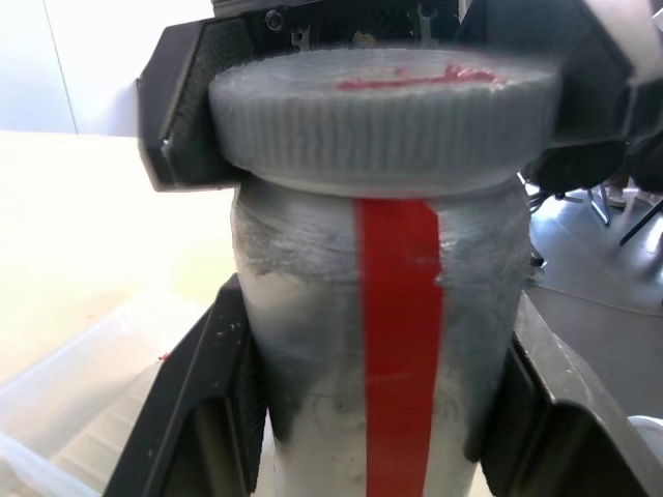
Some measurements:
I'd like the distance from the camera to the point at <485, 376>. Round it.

6 centimeters.

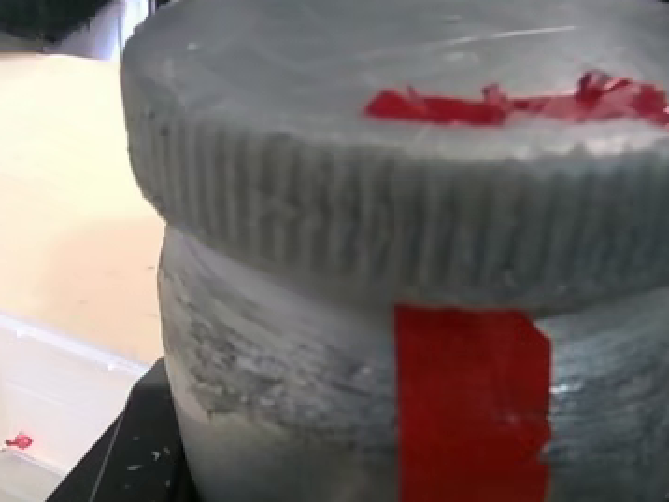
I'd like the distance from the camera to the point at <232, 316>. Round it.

6 centimeters.

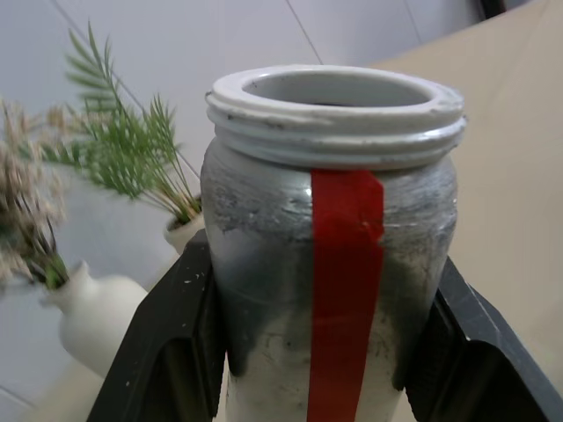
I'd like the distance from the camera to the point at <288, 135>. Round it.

5 centimeters.

